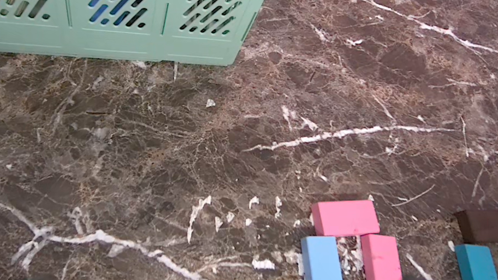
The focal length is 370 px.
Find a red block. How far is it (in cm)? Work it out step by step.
Pixel: (341, 219)
Opposite edges: (313, 220), (376, 217)
Span in the image = sqrt((376 - 313)^2 + (220 - 217)^2) = 63 px
Physical span: about 6.3 cm
Distance from the camera = focal length * physical span / span in the image = 370 * 6.3 / 63 = 37.0 cm
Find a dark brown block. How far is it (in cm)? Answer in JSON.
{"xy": [486, 225], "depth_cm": 38.7}
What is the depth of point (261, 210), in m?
0.342
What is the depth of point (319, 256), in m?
0.323
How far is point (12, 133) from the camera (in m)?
0.317
